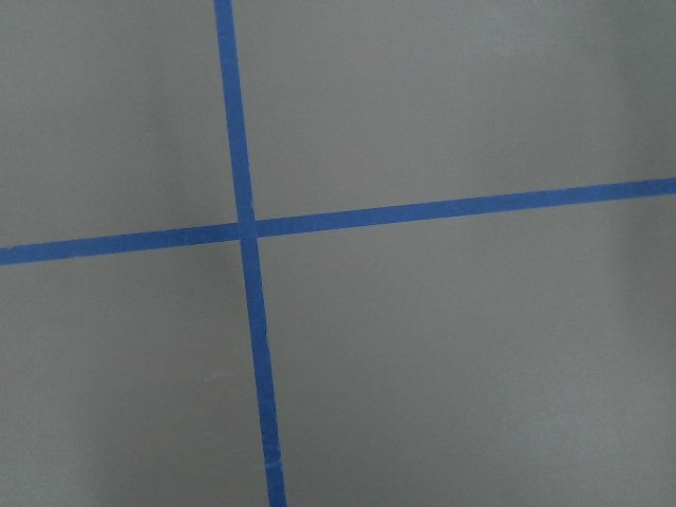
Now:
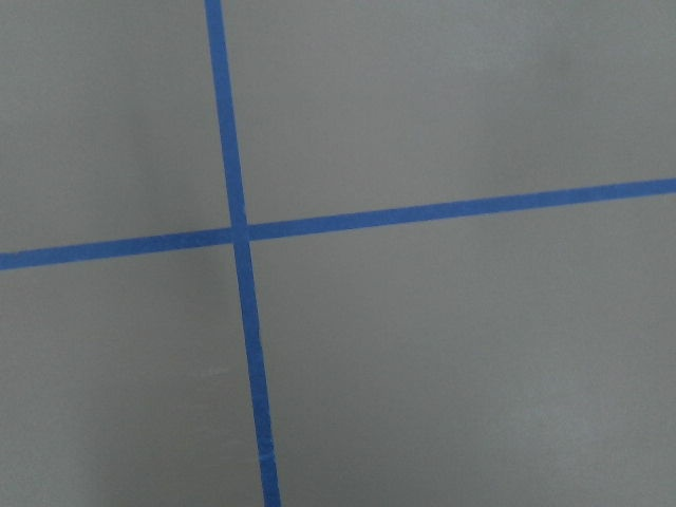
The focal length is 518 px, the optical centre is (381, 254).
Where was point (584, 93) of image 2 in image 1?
[614, 84]
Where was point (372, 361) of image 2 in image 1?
[385, 366]
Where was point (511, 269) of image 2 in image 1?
[533, 271]
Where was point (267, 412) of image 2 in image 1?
[274, 418]
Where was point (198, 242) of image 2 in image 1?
[202, 238]
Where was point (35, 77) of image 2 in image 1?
[31, 61]
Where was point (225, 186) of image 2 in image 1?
[232, 179]
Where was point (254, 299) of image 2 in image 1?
[261, 299]
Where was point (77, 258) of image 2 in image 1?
[75, 253]
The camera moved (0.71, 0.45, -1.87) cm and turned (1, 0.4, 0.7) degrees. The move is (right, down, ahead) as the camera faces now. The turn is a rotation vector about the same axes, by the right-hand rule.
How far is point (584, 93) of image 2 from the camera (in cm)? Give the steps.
In image 1: (614, 84)
Lens distortion: small
With the camera's turn undone = (614, 84) rotated by (-1, -0.4, -0.7) degrees = (606, 92)
Disparity in x = 606 - 584 = 22 px
Pixels from centre = 606 - 381 = 225 px
Depth = (focal length · move right - pixels from centre · move ahead) / disparity = (518 · 0.71 - 225 · (-1.87)) / 22 = (367.78 - (-420.75)) / 22 = 788.53 / 22 = 35.8 cm
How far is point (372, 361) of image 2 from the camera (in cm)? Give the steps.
In image 1: (385, 366)
Lens distortion: small
With the camera's turn undone = (385, 366) rotated by (-1, -0.4, -0.7) degrees = (383, 375)
Disparity in y = 375 - 361 = 14 px
Pixels from centre = 375 - 254 = 121 px
Depth = (focal length · move down - pixels from centre · move ahead) / disparity = (518 · 0.45 - 121 · (-1.87)) / 14 = (233.1 - (-226.27)) / 14 = 459.37 / 14 = 32.8 cm
